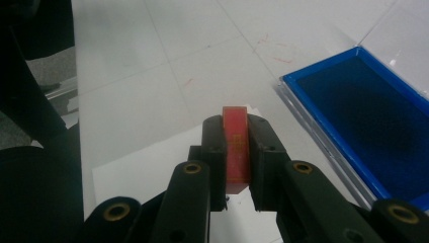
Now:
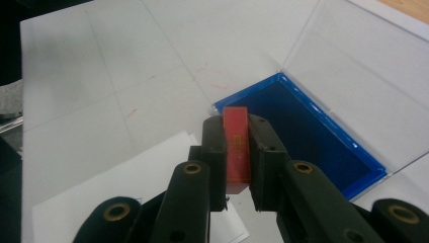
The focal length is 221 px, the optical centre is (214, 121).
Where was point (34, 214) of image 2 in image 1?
[94, 176]
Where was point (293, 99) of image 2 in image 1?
[376, 77]
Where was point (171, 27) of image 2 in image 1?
out of view
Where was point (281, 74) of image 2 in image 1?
[360, 48]
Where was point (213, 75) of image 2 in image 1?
[276, 47]
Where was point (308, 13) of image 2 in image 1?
out of view
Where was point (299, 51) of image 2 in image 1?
[376, 25]
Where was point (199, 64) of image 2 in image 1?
[259, 35]
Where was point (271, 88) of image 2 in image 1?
[348, 63]
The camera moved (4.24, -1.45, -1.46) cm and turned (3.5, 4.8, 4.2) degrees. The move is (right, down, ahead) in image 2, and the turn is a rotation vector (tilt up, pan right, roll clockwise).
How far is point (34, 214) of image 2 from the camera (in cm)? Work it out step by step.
Same point in image 1: (94, 176)
Lens distortion: small
Corrected for the turn = (94, 176) rotated by (-3.5, -4.8, -4.2) degrees = (71, 204)
Parallax in x = 71 - 34 = 37 px
Pixels from centre = 71 - 214 = -143 px
Depth = (focal length * move right - pixels from centre * move ahead) / parallax = (221 * 4.24 - (-143) * (-1.46)) / 37 = (937.04 - 208.78) / 37 = 728.26 / 37 = 19.7 cm
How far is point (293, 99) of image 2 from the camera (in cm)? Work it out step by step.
Same point in image 1: (376, 77)
Lens distortion: small
Corrected for the turn = (376, 77) rotated by (-3.5, -4.8, -4.2) degrees = (345, 83)
Parallax in x = 345 - 293 = 52 px
Pixels from centre = 345 - 214 = 131 px
Depth = (focal length * move right - pixels from centre * move ahead) / parallax = (221 * 4.24 - 131 * (-1.46)) / 52 = (937.04 - (-191.26)) / 52 = 1128.3 / 52 = 21.7 cm
